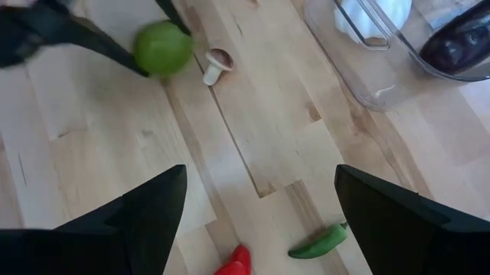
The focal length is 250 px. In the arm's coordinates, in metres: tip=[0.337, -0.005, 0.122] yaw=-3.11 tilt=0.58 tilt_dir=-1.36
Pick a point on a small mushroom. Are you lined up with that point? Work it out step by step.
Small mushroom: at (217, 63)
Spot straight below the gripper: (271, 184)
Offset right in the image ≈ -0.048 m
Offset up in the image ≈ 0.112 m
Image right, in the arm's axes = (cos(yaw), sin(yaw)) = (cos(-3.11), sin(-3.11)) = (-1.000, -0.032)
Image up, in the arm's axes = (-sin(yaw), cos(yaw)) = (0.032, -1.000)
Move = offset right × image right + offset up × image up = -0.048 × (-1.000, -0.032) + 0.112 × (0.032, -1.000) = (0.052, -0.110) m
Target = tip + move = (0.337, -0.005) + (0.052, -0.110) = (0.389, -0.115) m
Distance to move = √(0.052² + (-0.110)²) = 0.122 m
Lined up (within 0.02 m)? 0.122 ≥ 0.02, so no
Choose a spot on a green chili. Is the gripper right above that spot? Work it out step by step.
Green chili: at (320, 241)
Spot straight below the gripper: (271, 184)
Offset right in the image ≈ 0.041 m
Offset up in the image ≈ -0.048 m
Image right, in the arm's axes = (cos(yaw), sin(yaw)) = (cos(-3.11), sin(-3.11)) = (-1.000, -0.032)
Image up, in the arm's axes = (-sin(yaw), cos(yaw)) = (0.032, -1.000)
Move = offset right × image right + offset up × image up = 0.041 × (-1.000, -0.032) + (-0.048) × (0.032, -1.000) = (-0.043, 0.047) m
Target = tip + move = (0.337, -0.005) + (-0.043, 0.047) = (0.294, 0.042) m
Distance to move = √((-0.043)² + 0.047²) = 0.064 m
Lined up (within 0.02 m)? 0.064 ≥ 0.02, so no
